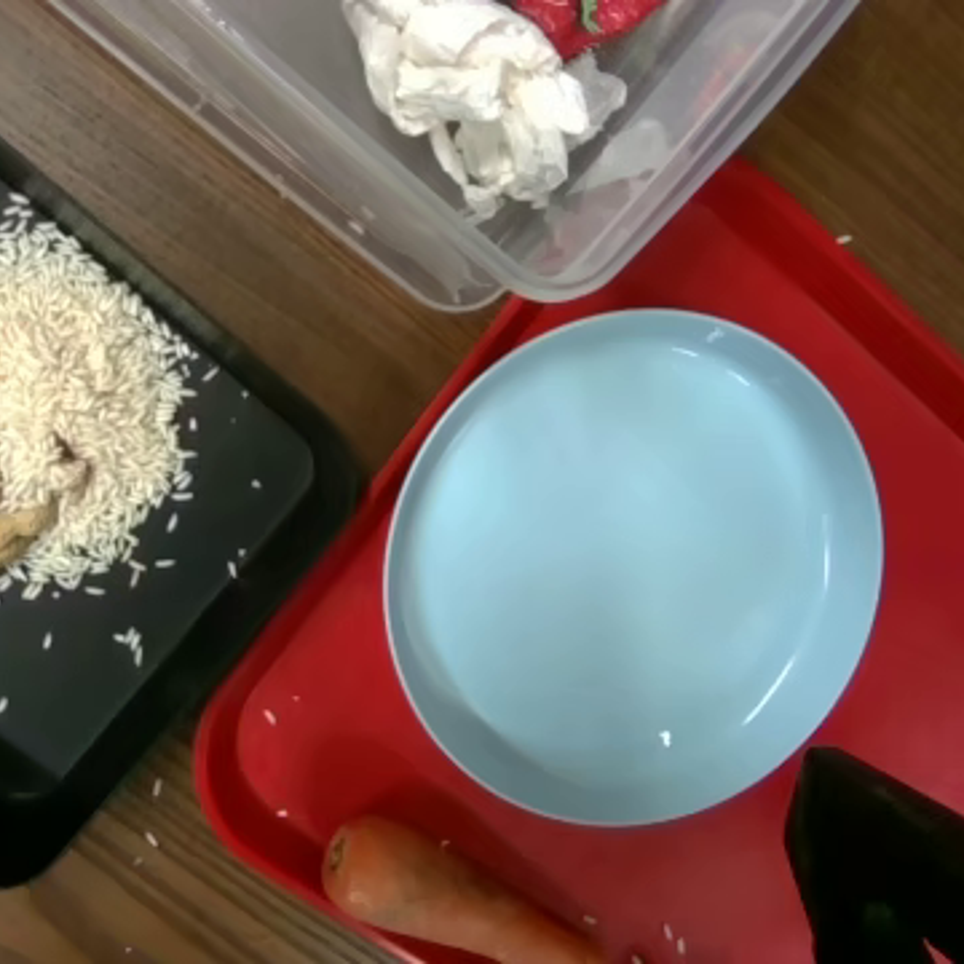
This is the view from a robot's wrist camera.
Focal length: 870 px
**The light blue plate — how wide is it in reality in m? Digits only.**
0.183

**Estimate the distance from the camera to the carrot. (Unit: m) Digits only.**
0.294

